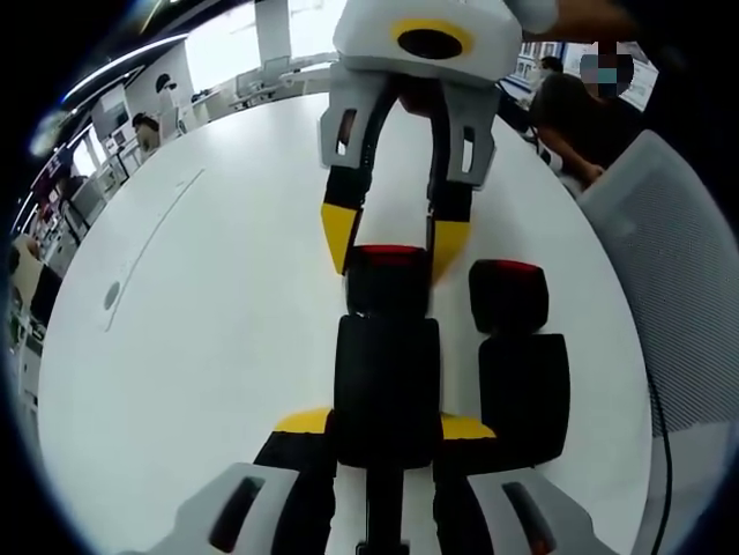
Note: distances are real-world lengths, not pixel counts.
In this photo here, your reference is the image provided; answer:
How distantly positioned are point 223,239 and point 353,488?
0.230 meters

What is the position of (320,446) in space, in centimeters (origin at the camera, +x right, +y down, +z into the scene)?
(-2.2, 5.5, 7.5)

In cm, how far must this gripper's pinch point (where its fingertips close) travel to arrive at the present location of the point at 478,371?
6.3

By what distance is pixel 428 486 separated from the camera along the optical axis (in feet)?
0.341

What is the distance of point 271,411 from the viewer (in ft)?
0.412

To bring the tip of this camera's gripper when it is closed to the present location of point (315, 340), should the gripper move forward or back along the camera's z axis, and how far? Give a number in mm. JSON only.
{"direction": "forward", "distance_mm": 34}

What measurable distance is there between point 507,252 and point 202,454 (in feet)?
0.921

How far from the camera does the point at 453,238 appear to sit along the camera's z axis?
142 mm

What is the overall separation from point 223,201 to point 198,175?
151mm

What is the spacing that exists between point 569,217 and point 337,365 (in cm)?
30.0

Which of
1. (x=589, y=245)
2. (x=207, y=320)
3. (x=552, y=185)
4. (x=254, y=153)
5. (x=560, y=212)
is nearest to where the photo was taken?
(x=207, y=320)

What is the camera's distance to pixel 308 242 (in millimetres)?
191

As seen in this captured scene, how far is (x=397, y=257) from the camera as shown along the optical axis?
14.9 centimetres

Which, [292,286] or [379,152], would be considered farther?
[379,152]

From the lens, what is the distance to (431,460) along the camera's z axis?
8.7 cm

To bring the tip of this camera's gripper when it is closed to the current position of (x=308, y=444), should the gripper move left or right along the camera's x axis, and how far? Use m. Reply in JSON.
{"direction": "left", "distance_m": 0.030}

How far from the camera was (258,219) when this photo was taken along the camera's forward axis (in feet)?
0.686

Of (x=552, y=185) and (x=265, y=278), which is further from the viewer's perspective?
(x=552, y=185)

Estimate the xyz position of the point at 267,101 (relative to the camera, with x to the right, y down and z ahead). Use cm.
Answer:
(-168.0, -287.2, 247.5)

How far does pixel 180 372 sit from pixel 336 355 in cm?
13.4

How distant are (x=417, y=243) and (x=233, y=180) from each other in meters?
0.256

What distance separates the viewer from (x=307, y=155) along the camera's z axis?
0.273m

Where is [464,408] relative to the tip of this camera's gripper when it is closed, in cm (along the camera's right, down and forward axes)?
(4.6, 0.8, 1.2)

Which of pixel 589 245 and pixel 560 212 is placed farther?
pixel 560 212

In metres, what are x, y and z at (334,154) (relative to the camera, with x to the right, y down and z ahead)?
(-0.027, -0.082, 0.123)

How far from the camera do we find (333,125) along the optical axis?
11.5 cm

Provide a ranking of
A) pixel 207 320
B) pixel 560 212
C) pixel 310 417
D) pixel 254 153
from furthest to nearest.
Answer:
pixel 254 153
pixel 560 212
pixel 207 320
pixel 310 417
